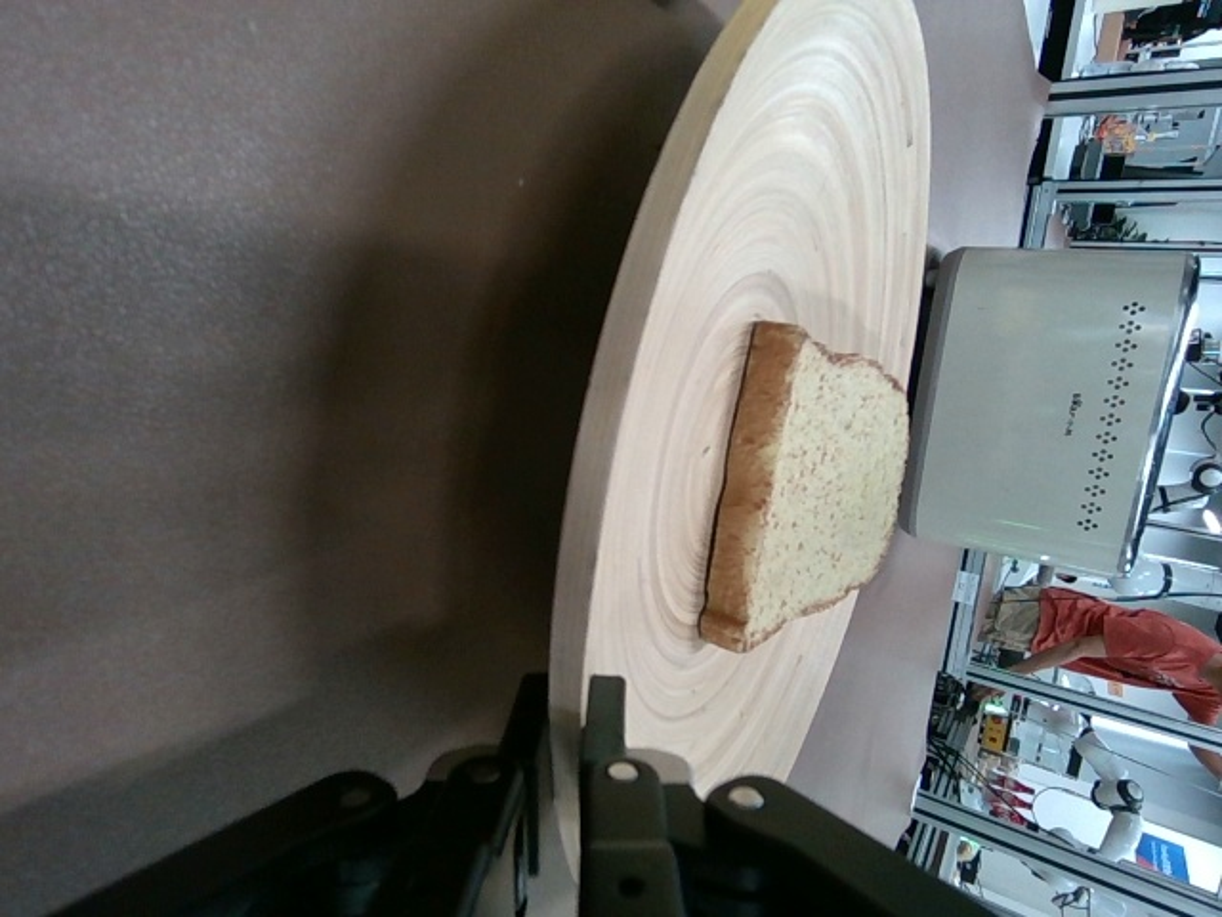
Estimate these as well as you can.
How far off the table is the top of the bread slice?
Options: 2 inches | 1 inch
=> 2 inches
